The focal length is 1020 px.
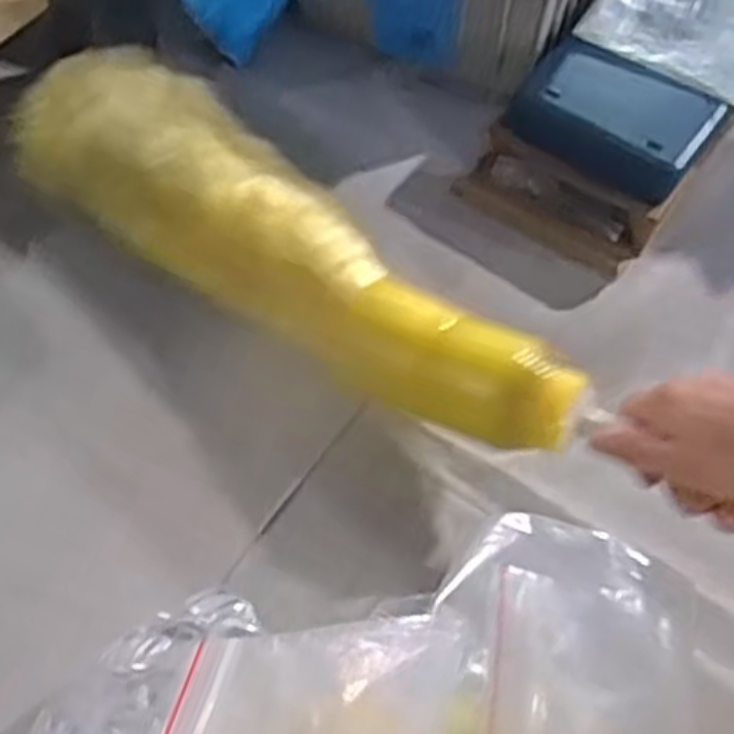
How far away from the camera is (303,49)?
0.767 meters

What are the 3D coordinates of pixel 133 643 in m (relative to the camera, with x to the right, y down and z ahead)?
(-0.113, 0.134, 0.479)

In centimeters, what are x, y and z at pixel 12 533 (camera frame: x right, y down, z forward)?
(-19.7, 9.3, 54.5)

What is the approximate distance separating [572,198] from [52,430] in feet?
1.218

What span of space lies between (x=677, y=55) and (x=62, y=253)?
42.2 centimetres

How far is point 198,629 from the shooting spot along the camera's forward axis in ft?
1.623

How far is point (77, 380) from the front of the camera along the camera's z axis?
60.2 cm

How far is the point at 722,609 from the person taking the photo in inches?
22.13

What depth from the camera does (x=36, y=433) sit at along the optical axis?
1.899 ft

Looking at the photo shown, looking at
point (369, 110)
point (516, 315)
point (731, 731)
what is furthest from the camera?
point (369, 110)

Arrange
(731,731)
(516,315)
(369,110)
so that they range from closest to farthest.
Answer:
(731,731) < (516,315) < (369,110)

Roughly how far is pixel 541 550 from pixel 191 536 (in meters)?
0.204

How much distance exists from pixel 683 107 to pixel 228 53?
0.318 metres

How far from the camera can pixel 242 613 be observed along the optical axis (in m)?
0.514

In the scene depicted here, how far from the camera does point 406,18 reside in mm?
717

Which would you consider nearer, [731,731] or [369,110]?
[731,731]

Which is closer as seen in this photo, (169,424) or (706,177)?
(169,424)

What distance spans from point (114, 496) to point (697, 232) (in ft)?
1.431

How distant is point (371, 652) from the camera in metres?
0.356

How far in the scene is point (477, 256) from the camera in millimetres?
690

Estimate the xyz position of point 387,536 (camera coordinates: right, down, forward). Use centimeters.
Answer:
(1.0, 9.7, 57.6)

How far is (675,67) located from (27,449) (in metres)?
0.479
